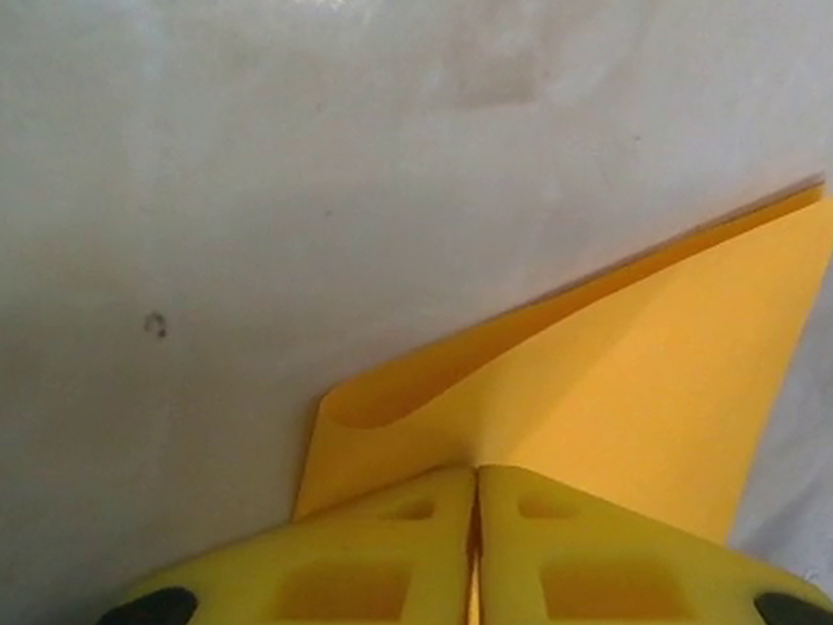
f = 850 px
1. Is the gripper lined up with the paper at (630, 387) to within 1 centimeter?
no
2. From the fingertips, how far forward (along the gripper axis) is the paper at (630, 387) (centimeters)? Round it.
2
